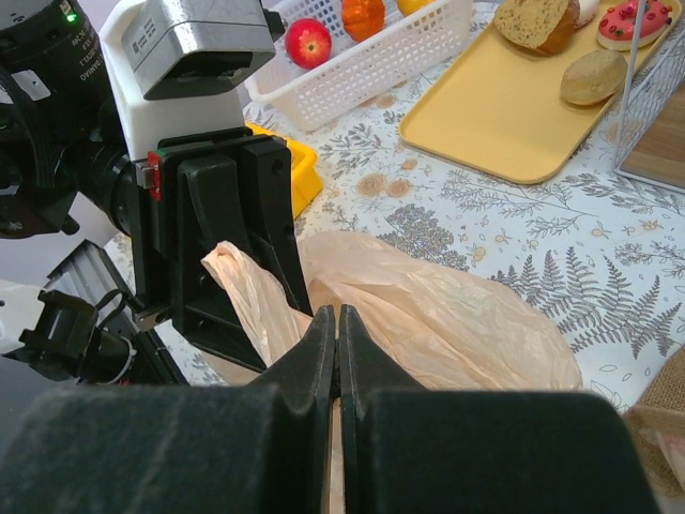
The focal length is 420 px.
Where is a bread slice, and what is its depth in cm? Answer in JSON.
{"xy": [541, 26], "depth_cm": 51.8}
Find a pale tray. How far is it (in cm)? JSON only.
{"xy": [493, 117], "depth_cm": 51.8}
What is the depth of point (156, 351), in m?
0.549
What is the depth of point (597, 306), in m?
0.363
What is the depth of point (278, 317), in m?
0.168
